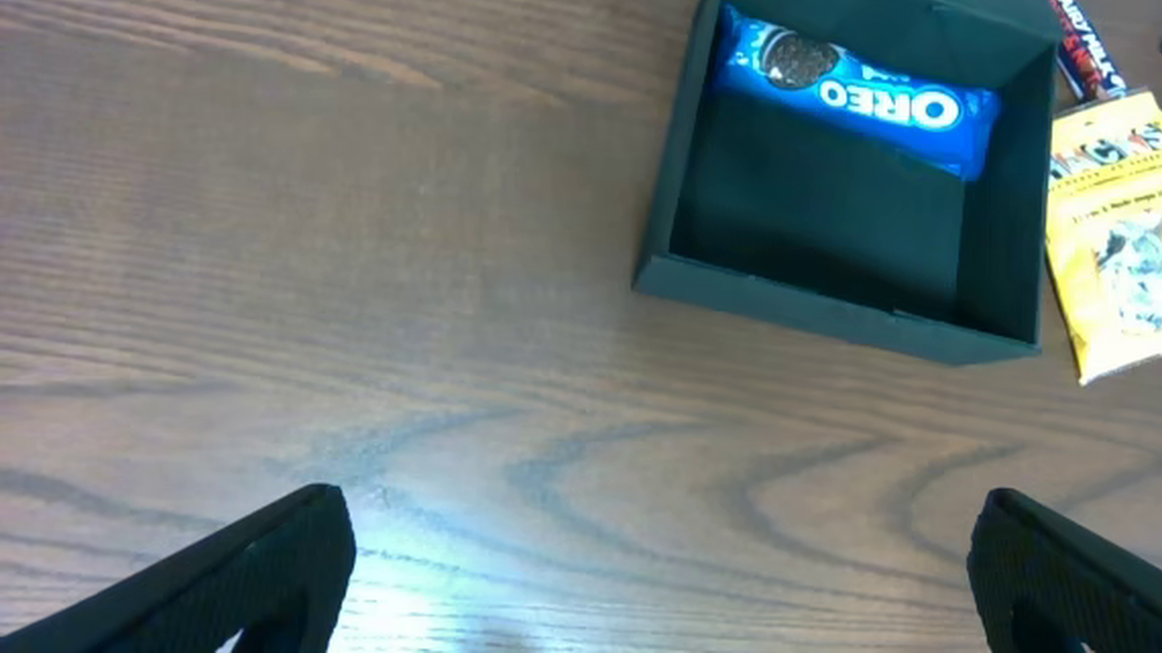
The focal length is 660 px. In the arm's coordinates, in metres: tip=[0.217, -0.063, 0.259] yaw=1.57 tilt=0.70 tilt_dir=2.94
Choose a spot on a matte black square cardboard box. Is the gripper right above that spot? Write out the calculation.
Matte black square cardboard box: at (817, 236)
Spot straight below the gripper: (566, 460)
Offset right in the image ≈ 0.145 m
Offset up in the image ≈ 0.133 m
Image right, in the arm's axes = (cos(yaw), sin(yaw)) = (cos(1.57), sin(1.57)) = (0.001, 1.000)
Image up, in the arm's axes = (-sin(yaw), cos(yaw)) = (-1.000, 0.001)
Move = offset right × image right + offset up × image up = 0.145 × (0.001, 1.000) + 0.133 × (-1.000, 0.001) = (-0.133, 0.145) m
Target = tip + move = (0.217, -0.063) + (-0.133, 0.145) = (0.084, 0.082) m
Distance to move = √((-0.133)² + 0.145²) = 0.197 m
Lined up (within 0.02 m)? 0.197 ≥ 0.02, so no
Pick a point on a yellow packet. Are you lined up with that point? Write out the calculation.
Yellow packet: at (1146, 298)
Spot straight below the gripper: (566, 460)
Offset right in the image ≈ 0.342 m
Offset up in the image ≈ 0.098 m
Image right, in the arm's axes = (cos(yaw), sin(yaw)) = (cos(1.57), sin(1.57)) = (0.001, 1.000)
Image up, in the arm's axes = (-sin(yaw), cos(yaw)) = (-1.000, 0.001)
Move = offset right × image right + offset up × image up = 0.342 × (0.001, 1.000) + 0.098 × (-1.000, 0.001) = (-0.098, 0.342) m
Target = tip + move = (0.217, -0.063) + (-0.098, 0.342) = (0.119, 0.279) m
Distance to move = √((-0.098)² + 0.342²) = 0.356 m
Lined up (within 0.02 m)? 0.356 ≥ 0.02, so no
